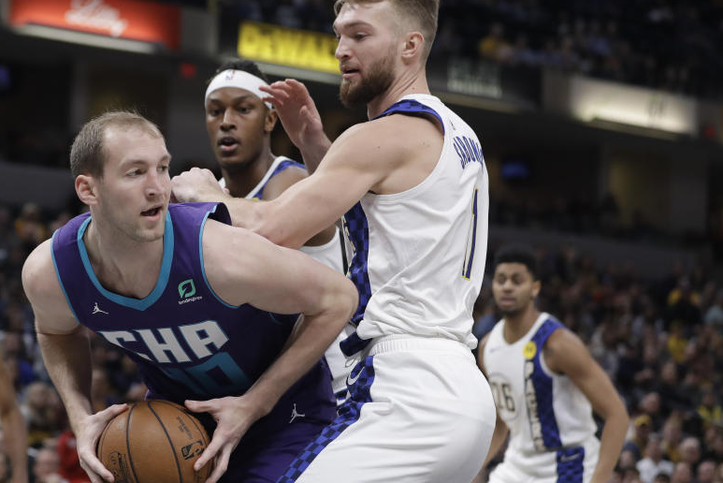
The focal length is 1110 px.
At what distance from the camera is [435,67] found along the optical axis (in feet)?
70.3

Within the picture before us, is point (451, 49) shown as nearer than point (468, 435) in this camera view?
No

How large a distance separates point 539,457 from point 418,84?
11.0ft

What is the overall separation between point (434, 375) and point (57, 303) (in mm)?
1185

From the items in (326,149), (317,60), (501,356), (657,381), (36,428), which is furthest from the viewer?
(317,60)

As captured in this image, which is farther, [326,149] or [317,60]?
[317,60]

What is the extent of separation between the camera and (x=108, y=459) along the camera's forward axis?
323cm

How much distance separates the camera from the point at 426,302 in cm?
318

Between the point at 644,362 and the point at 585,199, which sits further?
the point at 585,199

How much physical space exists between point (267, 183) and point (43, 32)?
562 inches

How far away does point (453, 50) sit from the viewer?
2180 centimetres

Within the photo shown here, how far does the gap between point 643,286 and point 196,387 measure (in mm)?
19173

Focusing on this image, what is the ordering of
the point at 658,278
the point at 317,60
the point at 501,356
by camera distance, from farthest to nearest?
the point at 658,278 → the point at 317,60 → the point at 501,356

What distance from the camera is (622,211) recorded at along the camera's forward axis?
27.9 metres

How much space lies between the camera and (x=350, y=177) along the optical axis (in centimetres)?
312

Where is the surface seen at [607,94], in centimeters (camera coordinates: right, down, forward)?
(534, -320, 2422)

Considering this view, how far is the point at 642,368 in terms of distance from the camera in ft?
54.0

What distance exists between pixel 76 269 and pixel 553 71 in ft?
69.2

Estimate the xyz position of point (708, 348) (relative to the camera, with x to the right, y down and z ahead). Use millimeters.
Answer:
(5634, 1739, 18175)

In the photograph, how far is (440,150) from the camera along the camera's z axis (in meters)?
3.22

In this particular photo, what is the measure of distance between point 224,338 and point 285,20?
17.0 m

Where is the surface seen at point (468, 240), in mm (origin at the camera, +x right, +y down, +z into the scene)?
(316, -4, 3291)

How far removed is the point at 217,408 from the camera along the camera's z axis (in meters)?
3.28
